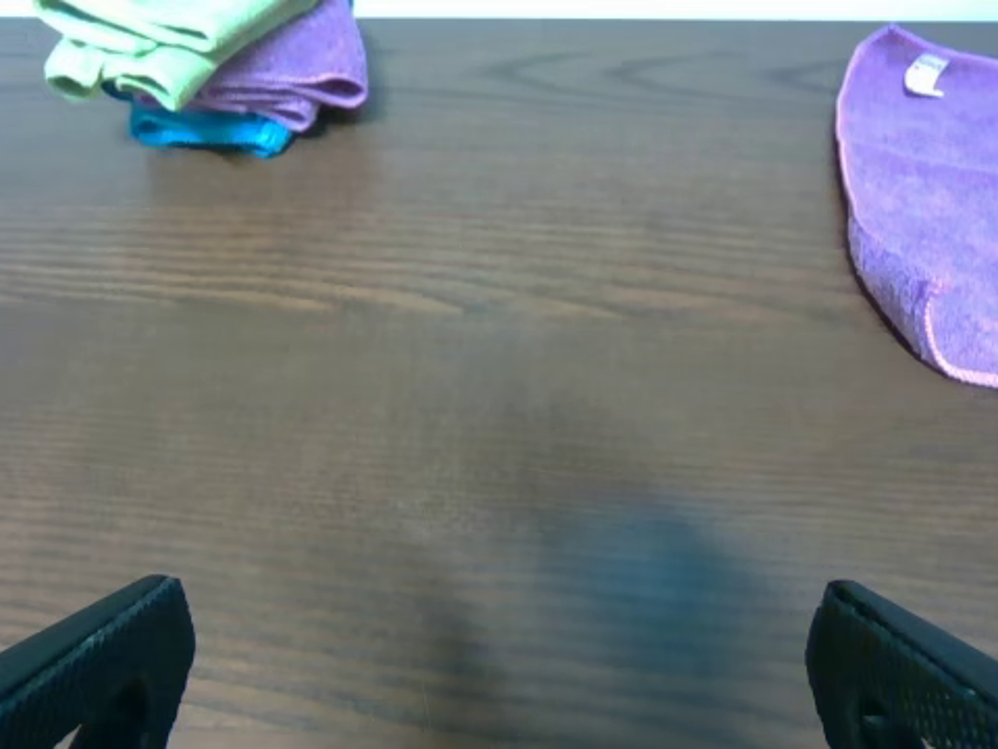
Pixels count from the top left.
Tell me the distance from the viewpoint to the lime-green cloth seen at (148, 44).
[A] 0.187 metres
[B] 0.104 metres
[C] 0.337 metres
C
Which way is the lime-green cloth, left or right of the gripper jaws?
[A] right
[B] left
B
My hand camera: how far up or down to the lime-green cloth from my aim?
[A] 0.074 metres up
[B] 0.074 metres down
A
